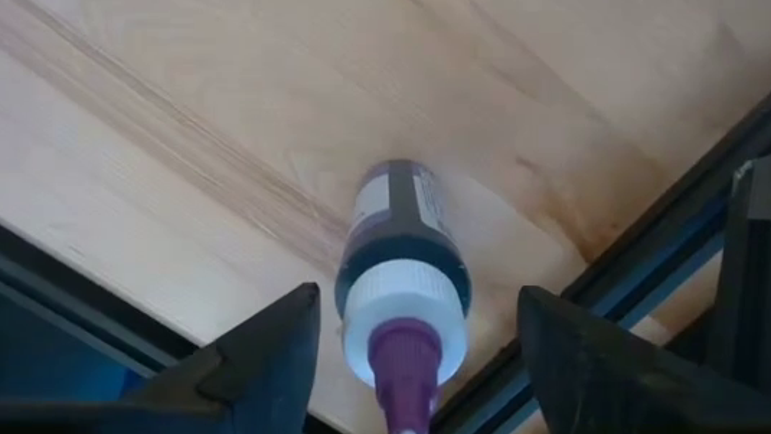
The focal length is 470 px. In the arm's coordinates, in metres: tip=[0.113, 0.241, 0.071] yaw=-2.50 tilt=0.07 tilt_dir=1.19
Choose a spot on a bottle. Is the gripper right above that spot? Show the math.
Bottle: pixel (404, 280)
Spot straight below the gripper: (420, 301)
Offset right in the picture ≈ -0.004 m
Offset up in the picture ≈ 0.014 m
Picture right, in the arm's axes = (cos(yaw), sin(yaw)) = (cos(-2.50), sin(-2.50)) = (-0.801, -0.598)
Picture up, in the arm's axes = (-sin(yaw), cos(yaw)) = (0.598, -0.801)
Move = offset right × picture right + offset up × picture up = -0.004 × (-0.801, -0.598) + 0.014 × (0.598, -0.801) = (0.012, -0.009) m
New position = tip + move = (0.113, 0.241) + (0.012, -0.009) = (0.125, 0.232) m
Length of the move = √(0.012² + (-0.009)²) = 0.015 m
Lined up (within 0.02 m)? 0.015 < 0.02, so yes
